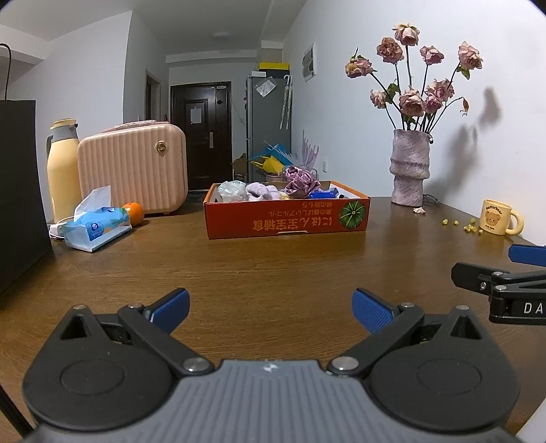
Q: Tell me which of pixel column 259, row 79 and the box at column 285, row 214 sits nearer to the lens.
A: Between pixel column 259, row 79 and the box at column 285, row 214, the lens is nearest to the box at column 285, row 214.
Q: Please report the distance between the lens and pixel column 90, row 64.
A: The range from the camera to pixel column 90, row 64 is 1.958 m.
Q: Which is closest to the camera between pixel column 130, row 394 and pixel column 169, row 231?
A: Between pixel column 130, row 394 and pixel column 169, row 231, the one more in the foreground is pixel column 130, row 394.
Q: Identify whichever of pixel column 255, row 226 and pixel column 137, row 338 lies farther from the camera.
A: Measured from the camera, the farther of pixel column 255, row 226 and pixel column 137, row 338 is pixel column 255, row 226.
